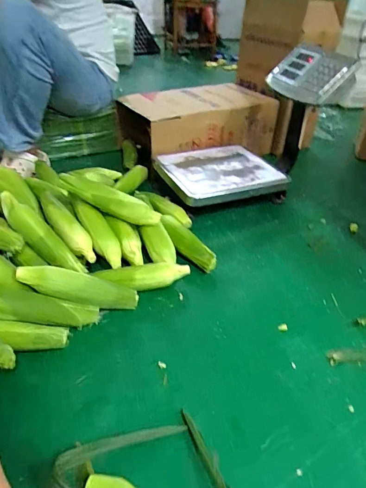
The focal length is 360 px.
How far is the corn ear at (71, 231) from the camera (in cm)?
79.1
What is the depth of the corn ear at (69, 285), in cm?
69.8
